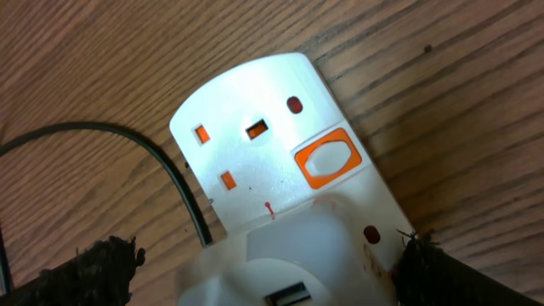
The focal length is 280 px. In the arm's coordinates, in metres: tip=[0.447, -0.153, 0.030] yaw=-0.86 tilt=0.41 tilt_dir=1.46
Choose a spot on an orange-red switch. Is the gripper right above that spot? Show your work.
Orange-red switch: pixel (327, 161)
Going straight down, the gripper lands at: (268, 252)
Error right in the picture ≈ 0.017 m
Error up in the picture ≈ 0.030 m
Picture right, in the arm's axes = (cos(yaw), sin(yaw)) = (cos(-0.86), sin(-0.86)) = (0.652, -0.758)
Picture up, in the arm's axes = (-sin(yaw), cos(yaw)) = (0.758, 0.652)
Move = error right * picture right + error up * picture up = 0.017 * (0.652, -0.758) + 0.030 * (0.758, 0.652) = (0.034, 0.007) m
Goal = tip + move = (0.447, -0.153) + (0.034, 0.007) = (0.481, -0.146) m
Length of the move = sqrt(0.034^2 + 0.007^2) = 0.035 m
Lined up (within 0.02 m)? 0.035 >= 0.02, so no
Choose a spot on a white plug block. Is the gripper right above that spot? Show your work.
White plug block: pixel (289, 263)
Going straight down, the gripper lands at: (268, 252)
Error right in the picture ≈ 0.011 m
Error up in the picture ≈ 0.009 m (as if seen from straight overhead; perspective puts the point's pixel below the landing spot)
Picture right, in the arm's axes = (cos(yaw), sin(yaw)) = (cos(-0.86), sin(-0.86)) = (0.652, -0.758)
Picture up, in the arm's axes = (-sin(yaw), cos(yaw)) = (0.758, 0.652)
Move = error right * picture right + error up * picture up = 0.011 * (0.652, -0.758) + 0.009 * (0.758, 0.652) = (0.014, -0.002) m
Goal = tip + move = (0.447, -0.153) + (0.014, -0.002) = (0.461, -0.155) m
Length of the move = sqrt(0.014^2 + (-0.002)^2) = 0.014 m
Lined up (within 0.02 m)? 0.014 < 0.02, so yes
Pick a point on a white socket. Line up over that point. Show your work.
White socket: pixel (264, 127)
Going straight down, the gripper lands at: (268, 252)
Error right in the picture ≈ -0.007 m
Error up in the picture ≈ 0.043 m
Picture right, in the arm's axes = (cos(yaw), sin(yaw)) = (cos(-0.86), sin(-0.86)) = (0.652, -0.758)
Picture up, in the arm's axes = (-sin(yaw), cos(yaw)) = (0.758, 0.652)
Move = error right * picture right + error up * picture up = -0.007 * (0.652, -0.758) + 0.043 * (0.758, 0.652) = (0.028, 0.033) m
Goal = tip + move = (0.447, -0.153) + (0.028, 0.033) = (0.475, -0.120) m
Length of the move = sqrt(0.028^2 + 0.033^2) = 0.043 m
Lined up to begin with (within 0.02 m)? 0.043 >= 0.02, so no
